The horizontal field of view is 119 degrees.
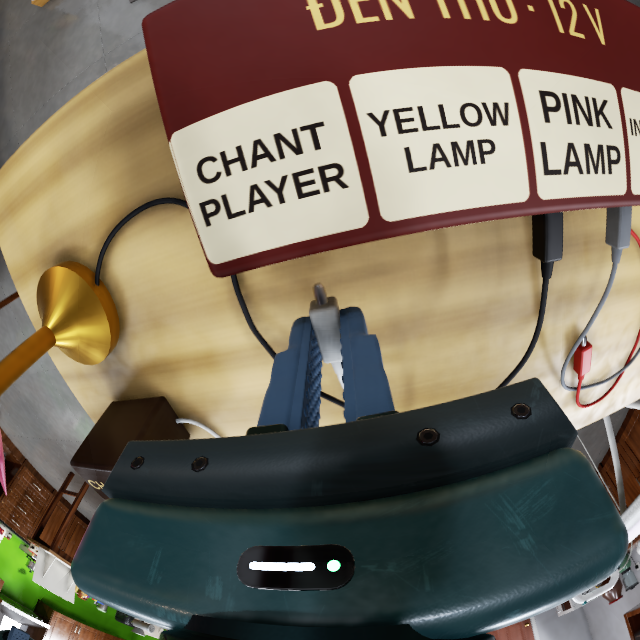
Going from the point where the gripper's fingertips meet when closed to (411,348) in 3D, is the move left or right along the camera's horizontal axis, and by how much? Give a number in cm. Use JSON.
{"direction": "right", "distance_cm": 5.5}

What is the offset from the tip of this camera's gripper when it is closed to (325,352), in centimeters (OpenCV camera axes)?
(-0.3, 1.1, -0.7)

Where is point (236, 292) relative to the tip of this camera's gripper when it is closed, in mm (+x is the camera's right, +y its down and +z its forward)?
(-54, -21, 24)

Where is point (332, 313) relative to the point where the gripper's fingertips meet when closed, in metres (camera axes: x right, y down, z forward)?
(0.000, -0.007, -0.017)

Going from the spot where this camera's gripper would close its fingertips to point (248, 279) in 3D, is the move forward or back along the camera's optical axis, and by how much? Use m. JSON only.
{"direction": "forward", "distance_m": 0.026}

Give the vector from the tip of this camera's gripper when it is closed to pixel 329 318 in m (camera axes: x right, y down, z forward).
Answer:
(-0.001, -0.005, -0.016)

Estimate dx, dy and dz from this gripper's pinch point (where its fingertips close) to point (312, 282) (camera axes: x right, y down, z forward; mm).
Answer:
(-10, -26, 25)

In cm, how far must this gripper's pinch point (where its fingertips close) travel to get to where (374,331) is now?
4.9

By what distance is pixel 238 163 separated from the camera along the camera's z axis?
86 mm

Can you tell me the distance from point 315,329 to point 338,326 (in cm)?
1.1

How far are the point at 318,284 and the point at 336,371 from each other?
0.047 meters

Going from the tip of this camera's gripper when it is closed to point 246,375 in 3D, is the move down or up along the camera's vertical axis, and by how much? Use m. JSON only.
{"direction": "down", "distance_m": 0.035}

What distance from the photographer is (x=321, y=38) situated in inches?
2.60

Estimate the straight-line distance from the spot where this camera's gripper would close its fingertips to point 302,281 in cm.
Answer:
4.0

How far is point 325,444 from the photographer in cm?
6.0

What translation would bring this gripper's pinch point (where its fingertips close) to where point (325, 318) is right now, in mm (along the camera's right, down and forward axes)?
(-3, -5, -15)

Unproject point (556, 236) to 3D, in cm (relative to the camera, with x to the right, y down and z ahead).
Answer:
(11.2, -4.0, 11.3)

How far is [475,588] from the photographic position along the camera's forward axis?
0.088 ft

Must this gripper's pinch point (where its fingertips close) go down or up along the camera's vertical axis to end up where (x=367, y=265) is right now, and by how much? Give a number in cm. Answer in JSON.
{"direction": "up", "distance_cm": 3.6}
